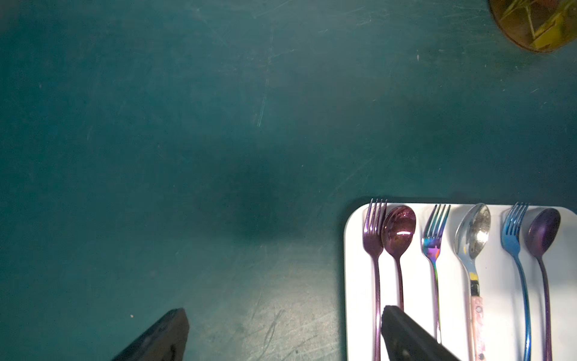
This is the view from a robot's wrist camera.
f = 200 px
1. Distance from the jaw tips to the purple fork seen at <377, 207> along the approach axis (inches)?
5.4 in.
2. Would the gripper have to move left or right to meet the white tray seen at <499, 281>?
Right.
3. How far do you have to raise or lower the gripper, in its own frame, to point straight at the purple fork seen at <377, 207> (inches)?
1.2 in down.
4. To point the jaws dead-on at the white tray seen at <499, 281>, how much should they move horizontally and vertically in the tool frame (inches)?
10.1 in to the right / 4.3 in down.
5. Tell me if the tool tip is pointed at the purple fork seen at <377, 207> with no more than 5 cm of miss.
No.
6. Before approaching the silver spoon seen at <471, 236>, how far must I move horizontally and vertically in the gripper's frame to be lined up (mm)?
213 mm to the right / 57 mm down.
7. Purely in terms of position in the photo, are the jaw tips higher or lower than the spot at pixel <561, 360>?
Higher.
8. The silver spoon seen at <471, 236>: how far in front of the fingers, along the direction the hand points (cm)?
12.1 cm.
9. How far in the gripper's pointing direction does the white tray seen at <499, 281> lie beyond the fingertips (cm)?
10.8 cm.
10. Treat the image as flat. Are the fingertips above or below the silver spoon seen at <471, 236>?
Below.
